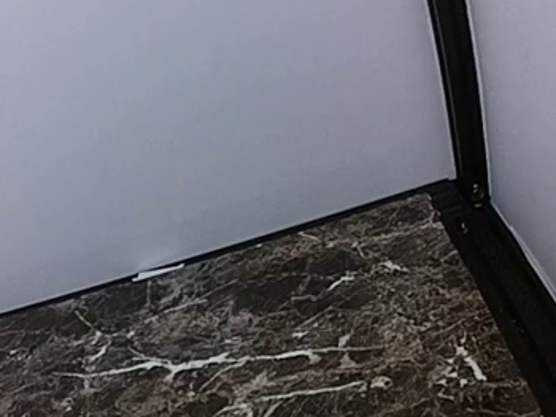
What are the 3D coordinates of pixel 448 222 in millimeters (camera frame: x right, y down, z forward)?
(171, 15, 529)

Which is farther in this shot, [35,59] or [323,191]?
[323,191]

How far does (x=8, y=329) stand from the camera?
1.955 ft

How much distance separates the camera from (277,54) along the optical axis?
1.684 feet

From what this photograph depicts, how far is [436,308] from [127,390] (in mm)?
285

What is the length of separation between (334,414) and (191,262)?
26.5cm

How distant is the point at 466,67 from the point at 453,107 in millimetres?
45

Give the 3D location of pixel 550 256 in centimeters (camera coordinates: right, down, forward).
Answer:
(24.4, 4.3, 44.6)

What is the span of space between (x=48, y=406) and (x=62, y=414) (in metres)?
0.023

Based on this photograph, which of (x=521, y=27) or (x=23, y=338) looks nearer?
(x=521, y=27)

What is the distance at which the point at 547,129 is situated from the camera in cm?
38.6

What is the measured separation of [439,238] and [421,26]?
0.691 ft

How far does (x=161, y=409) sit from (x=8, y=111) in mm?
336

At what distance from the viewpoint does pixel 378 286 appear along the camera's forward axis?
1.595ft

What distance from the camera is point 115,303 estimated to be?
0.578 meters

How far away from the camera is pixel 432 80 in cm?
54.2

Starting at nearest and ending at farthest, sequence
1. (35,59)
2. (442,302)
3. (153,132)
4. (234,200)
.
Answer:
1. (442,302)
2. (35,59)
3. (153,132)
4. (234,200)

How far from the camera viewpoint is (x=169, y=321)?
53.1 cm

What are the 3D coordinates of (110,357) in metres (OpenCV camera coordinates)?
(-0.167, 0.149, 0.512)

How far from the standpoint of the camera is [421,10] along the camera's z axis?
50.0 centimetres

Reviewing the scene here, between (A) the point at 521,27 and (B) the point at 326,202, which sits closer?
(A) the point at 521,27

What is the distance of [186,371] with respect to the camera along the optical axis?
46.9 centimetres

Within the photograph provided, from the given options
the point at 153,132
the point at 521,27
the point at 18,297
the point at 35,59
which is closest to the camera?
the point at 521,27
